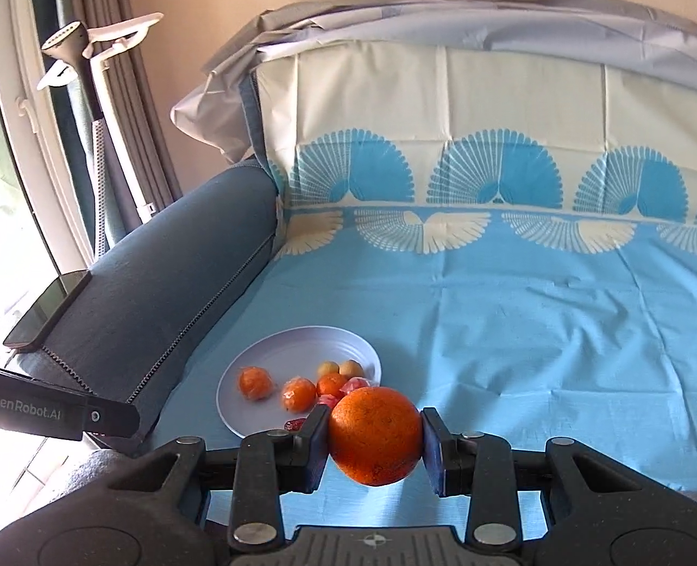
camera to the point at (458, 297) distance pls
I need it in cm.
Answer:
Its depth is about 57.6 centimeters.
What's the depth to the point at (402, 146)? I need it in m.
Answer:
Estimated at 0.768 meters.
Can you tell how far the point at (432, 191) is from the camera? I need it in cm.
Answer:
It's 78.7 centimeters away.
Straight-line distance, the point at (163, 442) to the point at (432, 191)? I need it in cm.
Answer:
roughly 64.7 centimeters
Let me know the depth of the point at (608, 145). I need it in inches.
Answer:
The depth is 25.3 inches.
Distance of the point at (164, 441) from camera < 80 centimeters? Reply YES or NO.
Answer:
YES
